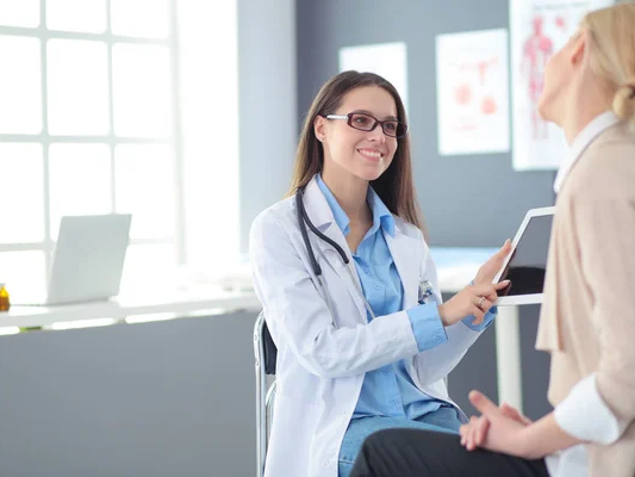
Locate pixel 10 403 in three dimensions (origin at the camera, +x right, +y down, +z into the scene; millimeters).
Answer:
(-872, 468, 2890)

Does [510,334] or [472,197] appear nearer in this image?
[510,334]

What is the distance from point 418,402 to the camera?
2.17 m

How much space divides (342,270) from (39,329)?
1169 mm

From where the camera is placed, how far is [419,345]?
6.51 ft

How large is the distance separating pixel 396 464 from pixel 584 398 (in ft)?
1.14

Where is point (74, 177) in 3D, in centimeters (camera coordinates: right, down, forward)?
(-120, -30, 501)

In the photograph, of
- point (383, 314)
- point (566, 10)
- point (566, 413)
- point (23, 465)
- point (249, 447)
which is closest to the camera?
point (566, 413)

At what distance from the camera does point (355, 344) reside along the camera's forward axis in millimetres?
2002

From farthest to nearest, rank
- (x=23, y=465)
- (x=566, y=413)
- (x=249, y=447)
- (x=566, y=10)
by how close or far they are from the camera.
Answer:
(x=566, y=10)
(x=249, y=447)
(x=23, y=465)
(x=566, y=413)

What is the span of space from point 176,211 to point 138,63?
0.80m

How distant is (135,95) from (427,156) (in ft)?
5.05

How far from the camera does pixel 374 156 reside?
231cm

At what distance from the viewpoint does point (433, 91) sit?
204 inches

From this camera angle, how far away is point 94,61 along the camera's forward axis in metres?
5.07

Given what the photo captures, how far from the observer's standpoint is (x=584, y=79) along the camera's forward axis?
140cm

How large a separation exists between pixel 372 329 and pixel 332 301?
0.56ft

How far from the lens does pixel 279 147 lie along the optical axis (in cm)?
556

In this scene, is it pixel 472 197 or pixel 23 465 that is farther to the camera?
pixel 472 197

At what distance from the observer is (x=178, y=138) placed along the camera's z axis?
5.45 meters

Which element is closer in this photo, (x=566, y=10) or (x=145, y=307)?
(x=145, y=307)

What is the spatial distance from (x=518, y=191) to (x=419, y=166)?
58 centimetres

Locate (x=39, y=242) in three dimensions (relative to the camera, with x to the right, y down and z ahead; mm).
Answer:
(-1334, 20, 4896)
